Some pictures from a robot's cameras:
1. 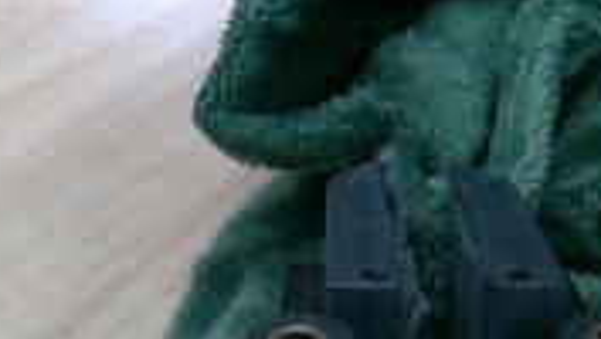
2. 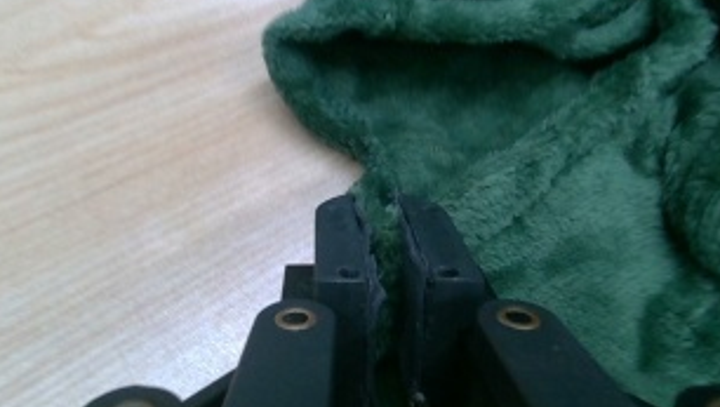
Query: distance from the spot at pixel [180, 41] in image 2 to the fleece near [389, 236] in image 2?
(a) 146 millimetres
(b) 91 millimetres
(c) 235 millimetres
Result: b
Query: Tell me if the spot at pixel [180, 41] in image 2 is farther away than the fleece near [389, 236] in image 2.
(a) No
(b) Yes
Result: b
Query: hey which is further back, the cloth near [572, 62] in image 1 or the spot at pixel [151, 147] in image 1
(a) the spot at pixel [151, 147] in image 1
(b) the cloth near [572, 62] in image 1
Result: a
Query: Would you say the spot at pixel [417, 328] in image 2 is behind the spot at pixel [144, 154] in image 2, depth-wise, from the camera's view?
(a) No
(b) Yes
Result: a
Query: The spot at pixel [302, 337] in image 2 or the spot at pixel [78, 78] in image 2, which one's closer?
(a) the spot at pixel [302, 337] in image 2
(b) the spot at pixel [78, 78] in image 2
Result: a
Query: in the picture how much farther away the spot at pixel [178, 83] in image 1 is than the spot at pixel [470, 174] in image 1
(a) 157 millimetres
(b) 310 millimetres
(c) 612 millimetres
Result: a
